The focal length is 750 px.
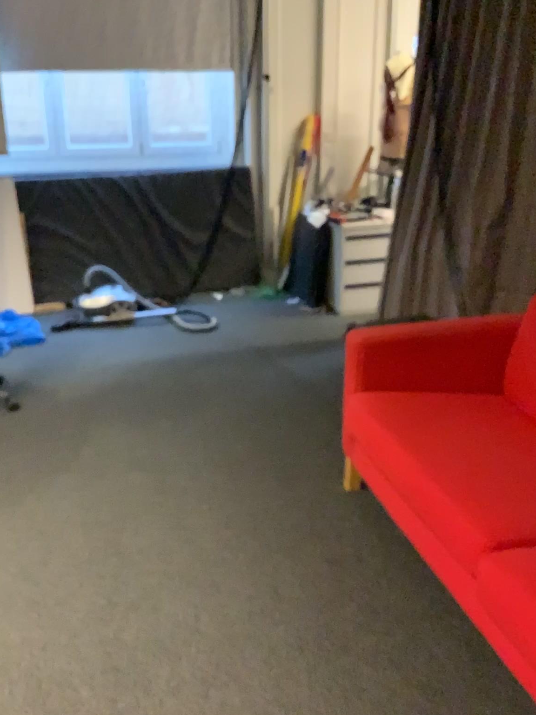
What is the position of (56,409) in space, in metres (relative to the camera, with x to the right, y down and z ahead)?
(-1.01, 0.25, 3.59)

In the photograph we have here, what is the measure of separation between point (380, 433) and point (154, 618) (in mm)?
890

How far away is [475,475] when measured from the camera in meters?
2.16

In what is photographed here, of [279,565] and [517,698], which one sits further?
[279,565]

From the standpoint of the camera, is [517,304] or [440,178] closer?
[517,304]

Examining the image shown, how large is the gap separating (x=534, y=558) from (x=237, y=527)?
112 centimetres

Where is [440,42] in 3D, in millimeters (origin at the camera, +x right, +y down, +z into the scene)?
(848, -1549, 3684)

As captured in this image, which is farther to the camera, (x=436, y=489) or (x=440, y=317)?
(x=440, y=317)

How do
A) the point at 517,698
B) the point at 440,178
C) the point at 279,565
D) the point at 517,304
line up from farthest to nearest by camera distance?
the point at 440,178 > the point at 517,304 > the point at 279,565 > the point at 517,698

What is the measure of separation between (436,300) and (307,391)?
0.80 metres

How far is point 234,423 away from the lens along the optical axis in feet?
11.3

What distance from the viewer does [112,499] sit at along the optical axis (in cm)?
283

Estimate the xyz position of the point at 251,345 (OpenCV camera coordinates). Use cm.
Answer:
(-9, -7, 441)

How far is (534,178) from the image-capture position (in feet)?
10.6

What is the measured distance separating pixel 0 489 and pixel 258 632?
1.28 m

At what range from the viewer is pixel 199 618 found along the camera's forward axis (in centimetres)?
221

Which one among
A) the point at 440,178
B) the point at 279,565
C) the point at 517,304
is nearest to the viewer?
the point at 279,565

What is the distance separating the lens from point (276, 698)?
76.0 inches

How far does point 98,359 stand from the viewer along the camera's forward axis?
4212mm

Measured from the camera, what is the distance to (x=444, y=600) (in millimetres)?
2271

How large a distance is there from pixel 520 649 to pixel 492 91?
8.34 feet

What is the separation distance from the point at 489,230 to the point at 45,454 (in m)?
2.20

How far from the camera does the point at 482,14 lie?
11.1 feet
